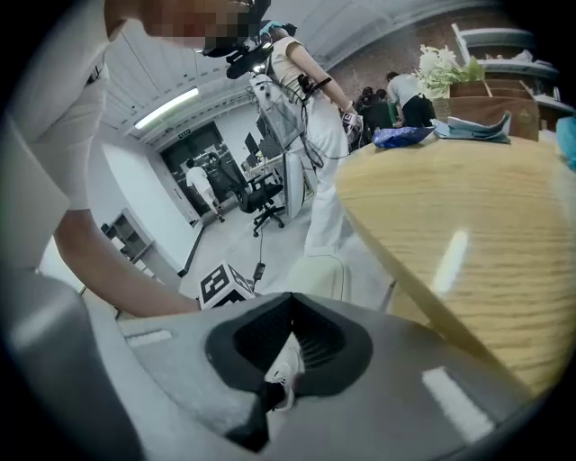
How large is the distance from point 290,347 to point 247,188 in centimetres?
426.0

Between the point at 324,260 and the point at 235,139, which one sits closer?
the point at 324,260

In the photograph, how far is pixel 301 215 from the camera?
66.48 inches

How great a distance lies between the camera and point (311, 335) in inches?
3.14

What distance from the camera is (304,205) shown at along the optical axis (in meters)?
1.916

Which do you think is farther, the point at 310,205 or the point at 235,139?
the point at 235,139

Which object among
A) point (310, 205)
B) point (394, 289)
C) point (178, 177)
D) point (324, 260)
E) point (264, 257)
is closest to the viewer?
point (324, 260)

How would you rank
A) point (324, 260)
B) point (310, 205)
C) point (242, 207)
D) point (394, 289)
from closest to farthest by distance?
point (324, 260) → point (394, 289) → point (242, 207) → point (310, 205)

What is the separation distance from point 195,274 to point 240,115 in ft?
14.438

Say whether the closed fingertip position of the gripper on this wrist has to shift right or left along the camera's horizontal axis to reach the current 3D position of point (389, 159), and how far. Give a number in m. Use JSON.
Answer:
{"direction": "right", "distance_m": 0.122}

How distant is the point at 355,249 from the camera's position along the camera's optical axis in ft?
3.009

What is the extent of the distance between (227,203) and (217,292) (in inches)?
169.01

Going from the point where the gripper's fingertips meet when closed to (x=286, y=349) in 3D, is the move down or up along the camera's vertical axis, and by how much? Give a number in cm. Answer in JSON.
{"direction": "down", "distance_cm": 62.3}

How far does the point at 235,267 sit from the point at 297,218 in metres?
0.931

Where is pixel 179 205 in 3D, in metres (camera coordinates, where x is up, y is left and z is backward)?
(0.565, 3.056, -3.067)

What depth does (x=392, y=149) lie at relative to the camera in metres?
0.160

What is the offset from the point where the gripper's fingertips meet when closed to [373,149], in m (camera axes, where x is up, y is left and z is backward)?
(0.196, -0.157, -0.102)

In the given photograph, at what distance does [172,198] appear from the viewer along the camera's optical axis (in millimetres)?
2856

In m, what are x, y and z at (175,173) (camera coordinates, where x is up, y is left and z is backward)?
(1.597, 3.474, -3.195)

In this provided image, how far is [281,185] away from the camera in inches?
63.37

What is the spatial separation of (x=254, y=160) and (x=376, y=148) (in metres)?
2.432

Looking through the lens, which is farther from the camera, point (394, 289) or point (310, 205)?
point (310, 205)

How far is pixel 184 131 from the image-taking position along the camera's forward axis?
2413 mm

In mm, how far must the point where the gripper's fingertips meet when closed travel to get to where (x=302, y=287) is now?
334

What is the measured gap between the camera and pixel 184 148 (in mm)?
3059

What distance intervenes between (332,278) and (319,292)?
0.190 ft

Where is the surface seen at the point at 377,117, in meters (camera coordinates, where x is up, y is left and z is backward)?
(1.653, -1.302, -1.519)
